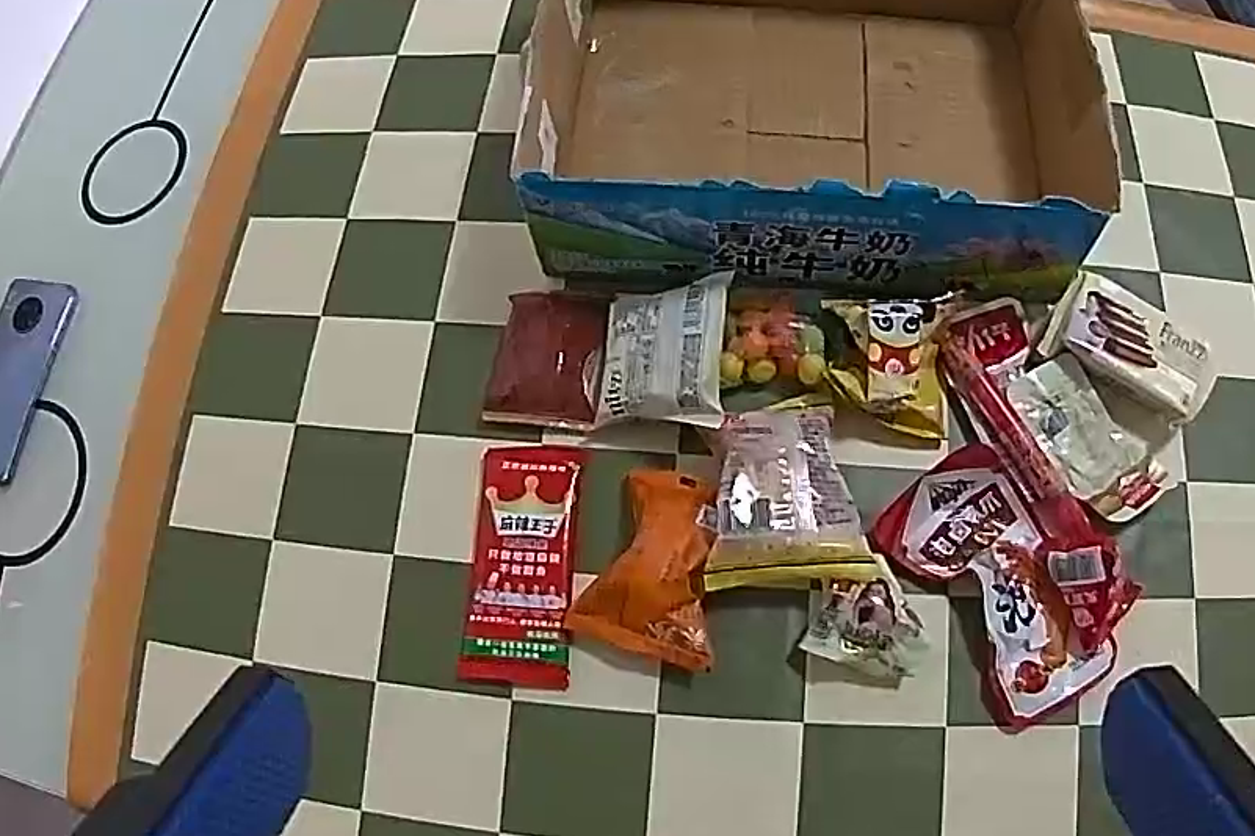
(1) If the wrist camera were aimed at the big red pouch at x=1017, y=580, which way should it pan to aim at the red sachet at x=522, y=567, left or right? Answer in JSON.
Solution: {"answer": "left"}
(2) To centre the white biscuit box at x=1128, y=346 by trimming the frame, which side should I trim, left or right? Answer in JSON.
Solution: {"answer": "left"}
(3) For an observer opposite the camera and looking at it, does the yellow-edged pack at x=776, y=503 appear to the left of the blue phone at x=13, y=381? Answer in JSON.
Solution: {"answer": "yes"}
